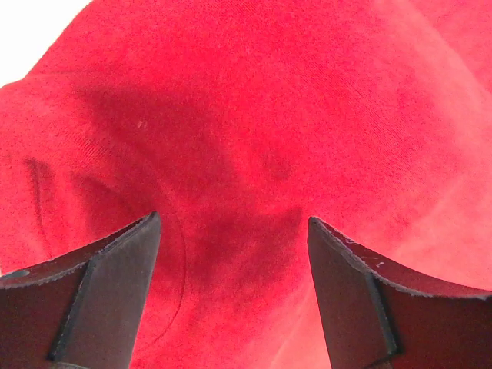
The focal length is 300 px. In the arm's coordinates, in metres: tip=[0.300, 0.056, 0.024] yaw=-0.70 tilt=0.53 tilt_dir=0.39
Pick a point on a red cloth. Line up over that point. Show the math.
Red cloth: at (241, 119)
Spot straight below the gripper: (228, 211)
Offset right in the picture: about 0.008 m
Offset up in the picture: about 0.048 m
Picture right, in the arm's axes = (cos(yaw), sin(yaw)) = (cos(-0.70), sin(-0.70)) = (0.765, -0.644)
Picture up, in the arm's axes = (-sin(yaw), cos(yaw)) = (0.644, 0.765)
Move = offset right * picture right + offset up * picture up = 0.008 * (0.765, -0.644) + 0.048 * (0.644, 0.765) = (0.037, 0.032) m
Goal = tip + move = (0.300, 0.056) + (0.037, 0.032) = (0.337, 0.088) m
Length of the move = sqrt(0.037^2 + 0.032^2) = 0.049 m
Lined up already (within 0.02 m)? 0.049 >= 0.02, so no
